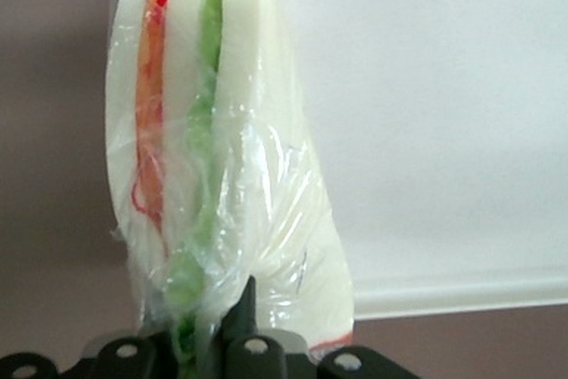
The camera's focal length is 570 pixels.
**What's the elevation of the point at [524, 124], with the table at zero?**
It's 0.0 cm up.

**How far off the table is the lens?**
The camera is at 29.5 cm.

